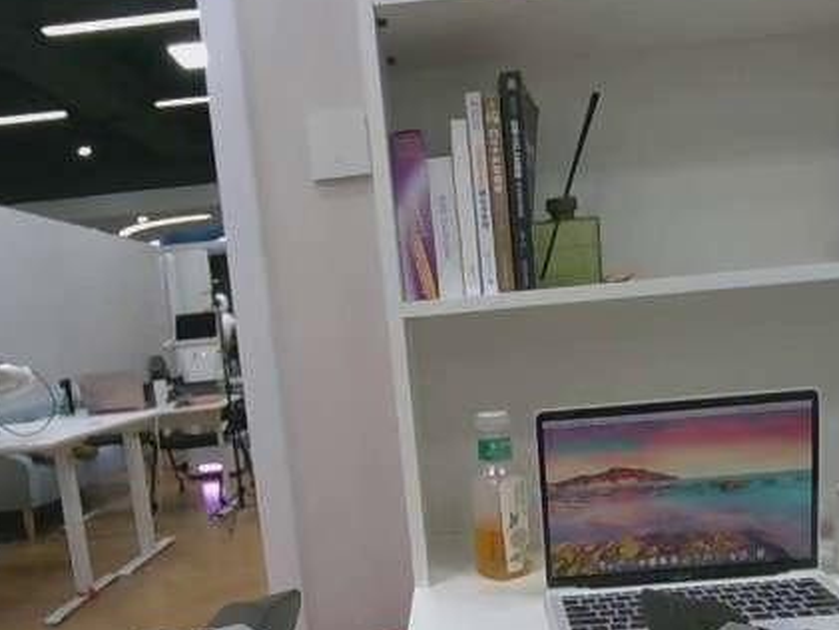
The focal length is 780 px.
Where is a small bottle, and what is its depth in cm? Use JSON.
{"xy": [499, 495], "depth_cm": 93.8}
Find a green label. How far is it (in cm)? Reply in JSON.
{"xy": [495, 447], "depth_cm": 94.7}
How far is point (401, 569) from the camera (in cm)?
120.6
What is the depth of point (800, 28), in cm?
105.2
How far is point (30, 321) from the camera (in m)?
5.477
